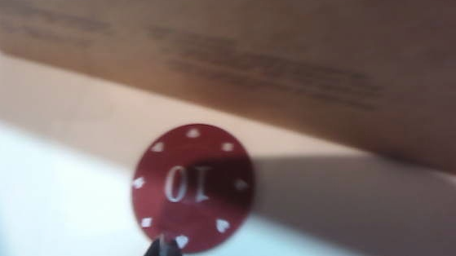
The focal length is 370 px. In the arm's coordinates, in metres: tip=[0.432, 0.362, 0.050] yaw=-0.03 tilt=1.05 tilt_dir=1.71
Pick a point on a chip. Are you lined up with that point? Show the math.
Chip: pixel (192, 187)
Where the gripper would land if it went straight down: (179, 246)
Error right in the picture: about 0.004 m
Error up in the picture: about 0.016 m
Picture right, in the arm's axes = (cos(yaw), sin(yaw)) = (cos(-0.03), sin(-0.03)) = (1.000, -0.030)
Picture up, in the arm's axes = (-sin(yaw), cos(yaw)) = (0.030, 1.000)
Move = error right * picture right + error up * picture up = 0.004 * (1.000, -0.030) + 0.016 * (0.030, 1.000) = (0.004, 0.016) m
New position = tip + move = (0.432, 0.362) + (0.004, 0.016) = (0.436, 0.378) m
Length of the move = sqrt(0.004^2 + 0.016^2) = 0.016 m
Lined up (within 0.02 m)? 0.016 < 0.02, so yes
